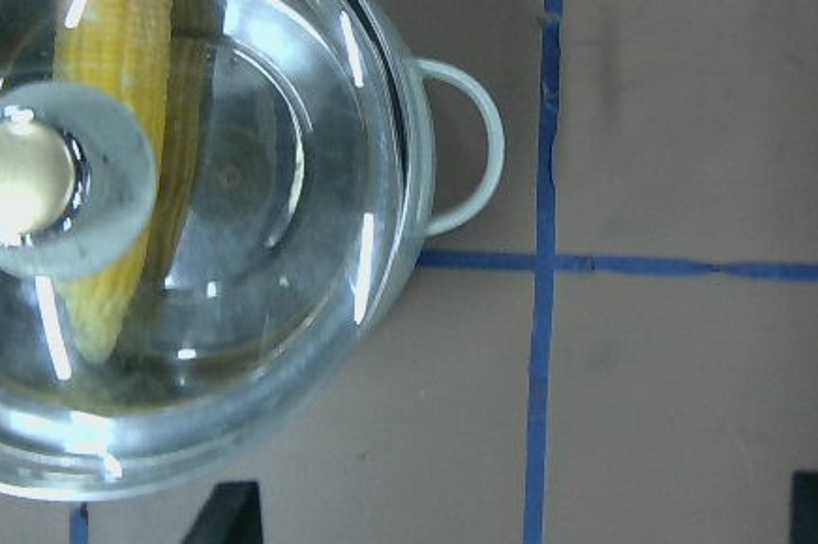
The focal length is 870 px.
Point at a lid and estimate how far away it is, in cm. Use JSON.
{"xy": [128, 175], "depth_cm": 29.7}
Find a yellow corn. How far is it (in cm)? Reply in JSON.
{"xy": [111, 49], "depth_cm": 37.1}
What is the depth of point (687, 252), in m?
0.462
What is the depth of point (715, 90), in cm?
46.1
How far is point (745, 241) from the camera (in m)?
0.461
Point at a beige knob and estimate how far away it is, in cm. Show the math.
Location: (15, 169)
Edges: (15, 120), (15, 233)
Size in the image = 233 - 120 = 113 px
Real size: about 3.6 cm
Depth = focal length * real size / size in the image = 870 * 3.6 / 113 = 27.7 cm
